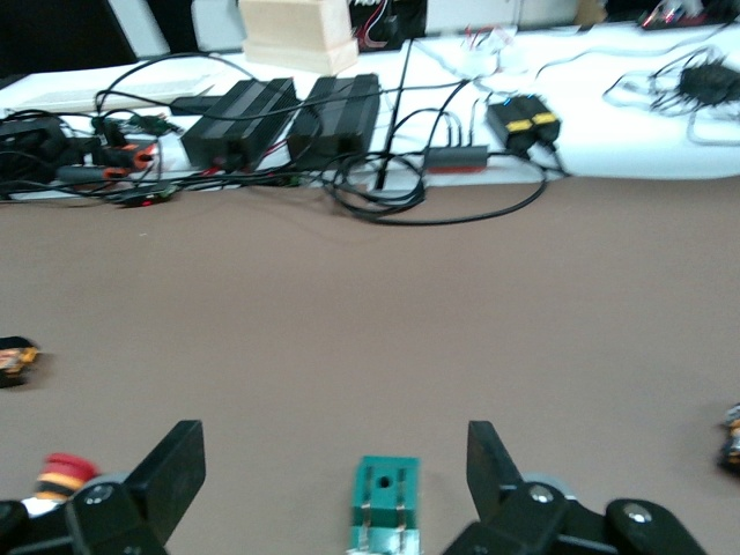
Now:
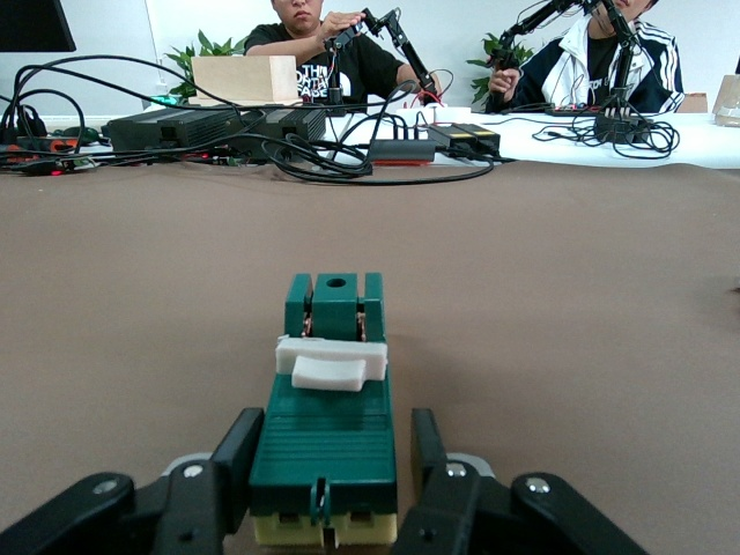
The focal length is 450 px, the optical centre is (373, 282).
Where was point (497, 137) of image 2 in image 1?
[558, 124]
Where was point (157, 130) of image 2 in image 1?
[224, 143]
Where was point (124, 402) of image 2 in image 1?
[255, 533]
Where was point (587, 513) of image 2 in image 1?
on the gripper
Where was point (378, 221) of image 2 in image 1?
[426, 295]
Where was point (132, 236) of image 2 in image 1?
[227, 317]
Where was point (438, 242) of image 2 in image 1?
[476, 333]
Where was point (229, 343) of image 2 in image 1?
[314, 473]
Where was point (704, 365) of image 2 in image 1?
hidden
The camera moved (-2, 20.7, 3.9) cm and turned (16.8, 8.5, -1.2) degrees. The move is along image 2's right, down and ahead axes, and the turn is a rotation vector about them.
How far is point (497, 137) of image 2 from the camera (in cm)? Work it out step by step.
In image 1: (558, 124)
Lens distortion: small
Without the rotation = (558, 124) rotated by (-16.8, -8.5, 1.2) degrees = (478, 269)
Disparity in y = 269 - 137 = 132 px
Pixels from centre = 269 - 282 = -13 px
Depth = (focal length × move down - pixels from centre × move ahead) / disparity = (450 × 20.7 - (-13) × 3.9) / 132 = (9315 - (-50.7)) / 132 = 9365.7 / 132 = 71.0 cm
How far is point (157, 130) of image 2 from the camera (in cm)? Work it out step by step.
In image 1: (224, 143)
Lens distortion: small
Without the rotation = (224, 143) rotated by (-16.8, -8.5, 1.2) degrees = (156, 271)
Disparity in y = 271 - 130 = 141 px
Pixels from centre = 271 - 282 = -11 px
Depth = (focal length × move down - pixels from centre × move ahead) / disparity = (450 × 20.7 - (-11) × 3.9) / 141 = (9315 - (-42.9)) / 141 = 9357.9 / 141 = 66.4 cm
